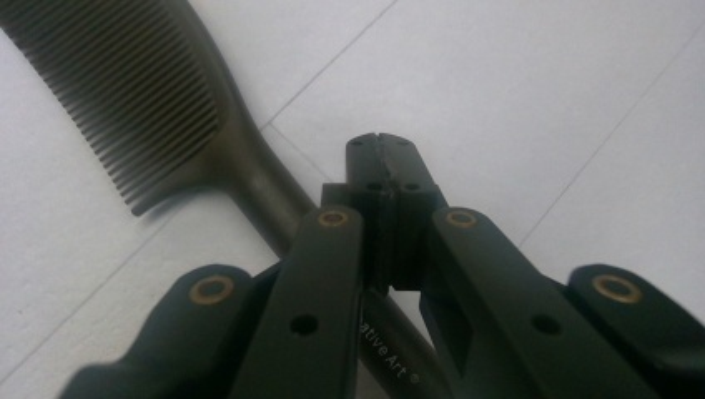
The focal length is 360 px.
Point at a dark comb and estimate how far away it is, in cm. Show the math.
Location: (123, 55)
Edge pixels: (98, 157), (224, 67)
Apparent size = √((224 - 98)² + (157 - 67)²) = 155 px
True size ≈ 5.0 cm
Distance = focal length · true size / apparent size = 360 · 5.0 / 155 = 11.6 cm
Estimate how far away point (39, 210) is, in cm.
11.2
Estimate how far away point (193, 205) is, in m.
0.117
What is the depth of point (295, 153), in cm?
12.1
